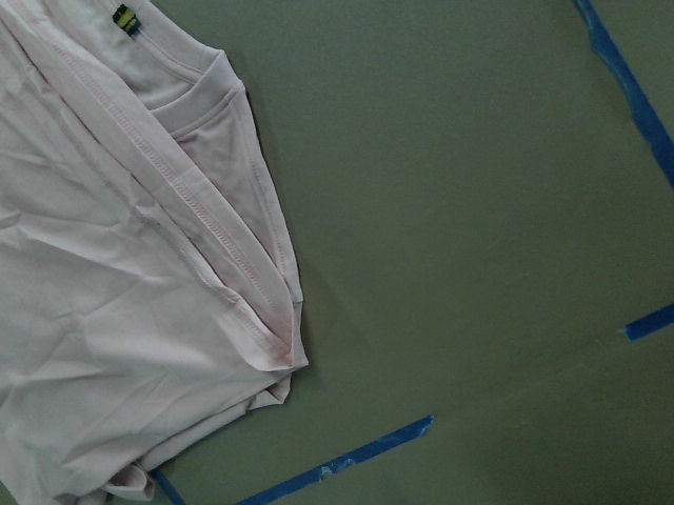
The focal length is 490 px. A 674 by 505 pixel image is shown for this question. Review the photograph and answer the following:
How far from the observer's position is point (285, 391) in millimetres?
323

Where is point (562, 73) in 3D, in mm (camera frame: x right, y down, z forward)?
(112, -89, 243)

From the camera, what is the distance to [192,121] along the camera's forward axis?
295 mm

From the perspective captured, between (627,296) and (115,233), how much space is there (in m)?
0.311

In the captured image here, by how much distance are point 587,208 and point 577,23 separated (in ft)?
0.301

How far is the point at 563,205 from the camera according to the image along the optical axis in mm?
256

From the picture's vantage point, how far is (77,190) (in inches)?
12.75

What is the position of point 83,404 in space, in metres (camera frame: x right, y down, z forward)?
(-0.187, 0.113, 0.357)

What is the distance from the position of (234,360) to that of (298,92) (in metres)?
0.177

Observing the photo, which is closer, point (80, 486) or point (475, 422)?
point (475, 422)

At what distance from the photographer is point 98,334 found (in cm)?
34.4

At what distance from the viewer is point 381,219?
0.282 m

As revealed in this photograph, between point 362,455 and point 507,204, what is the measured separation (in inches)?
7.24

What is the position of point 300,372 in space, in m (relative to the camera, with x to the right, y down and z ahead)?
(-0.025, 0.079, 0.317)

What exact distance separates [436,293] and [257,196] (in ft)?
0.399

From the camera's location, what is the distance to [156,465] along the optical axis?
0.358 metres

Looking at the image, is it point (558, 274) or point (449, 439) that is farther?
point (449, 439)

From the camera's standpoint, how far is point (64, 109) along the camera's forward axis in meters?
0.308

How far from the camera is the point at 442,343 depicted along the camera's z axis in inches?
11.38

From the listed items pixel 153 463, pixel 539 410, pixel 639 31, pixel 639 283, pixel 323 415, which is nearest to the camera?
pixel 639 31

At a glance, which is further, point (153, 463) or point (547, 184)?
point (153, 463)

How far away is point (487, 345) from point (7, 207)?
1.097 feet

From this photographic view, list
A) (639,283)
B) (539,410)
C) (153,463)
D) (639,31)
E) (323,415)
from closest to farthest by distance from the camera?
(639,31) → (639,283) → (539,410) → (323,415) → (153,463)
